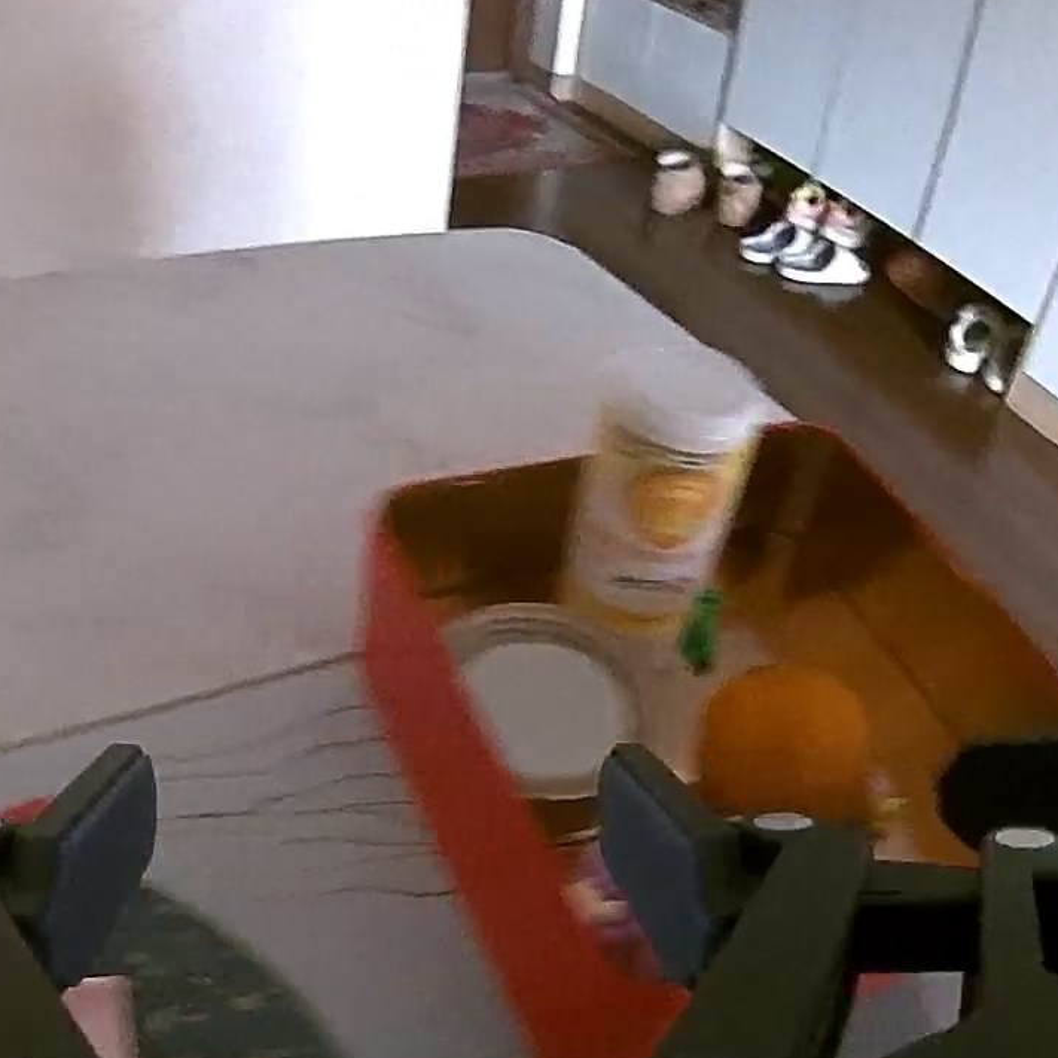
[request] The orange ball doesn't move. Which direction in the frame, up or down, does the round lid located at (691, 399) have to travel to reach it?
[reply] Down
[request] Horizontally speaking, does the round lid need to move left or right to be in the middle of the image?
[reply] Left
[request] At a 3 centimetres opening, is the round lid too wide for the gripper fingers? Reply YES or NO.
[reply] YES
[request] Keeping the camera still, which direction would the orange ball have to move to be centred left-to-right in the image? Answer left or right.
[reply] Left
